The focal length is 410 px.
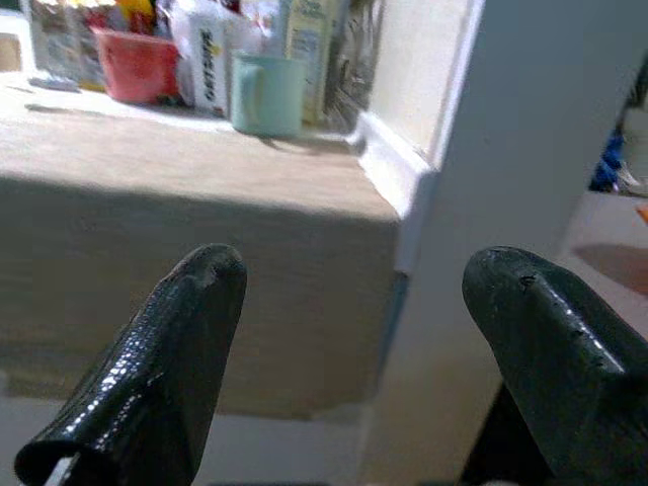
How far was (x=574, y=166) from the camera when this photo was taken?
0.23 meters

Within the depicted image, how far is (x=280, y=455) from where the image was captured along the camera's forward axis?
0.35 meters

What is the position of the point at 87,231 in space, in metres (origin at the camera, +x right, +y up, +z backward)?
(-0.139, 0.005, -0.242)

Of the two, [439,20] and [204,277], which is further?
[439,20]

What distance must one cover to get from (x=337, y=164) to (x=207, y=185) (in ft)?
0.45

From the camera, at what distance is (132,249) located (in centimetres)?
24.9

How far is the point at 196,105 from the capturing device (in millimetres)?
523

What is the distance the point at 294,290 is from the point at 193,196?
0.08 metres

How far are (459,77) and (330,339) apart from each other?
0.18 metres

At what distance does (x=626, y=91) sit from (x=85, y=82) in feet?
2.15

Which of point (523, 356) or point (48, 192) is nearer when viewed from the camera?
point (523, 356)

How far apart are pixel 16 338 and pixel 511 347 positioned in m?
0.33

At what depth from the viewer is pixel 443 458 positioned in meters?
0.34

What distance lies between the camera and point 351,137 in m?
0.48

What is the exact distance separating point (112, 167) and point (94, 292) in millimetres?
81

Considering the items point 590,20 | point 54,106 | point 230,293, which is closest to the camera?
point 230,293

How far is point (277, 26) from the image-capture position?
49.9 centimetres

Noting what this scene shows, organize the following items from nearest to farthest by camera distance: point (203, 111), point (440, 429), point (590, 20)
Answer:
point (590, 20), point (440, 429), point (203, 111)

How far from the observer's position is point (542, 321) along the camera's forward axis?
73 mm

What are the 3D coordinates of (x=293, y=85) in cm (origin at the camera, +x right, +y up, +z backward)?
(-3.1, 15.6, -41.8)

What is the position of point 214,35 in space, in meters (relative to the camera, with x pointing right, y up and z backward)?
(-0.127, 0.235, -0.474)

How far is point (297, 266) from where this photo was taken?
25.6 centimetres

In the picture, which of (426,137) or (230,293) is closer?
(230,293)
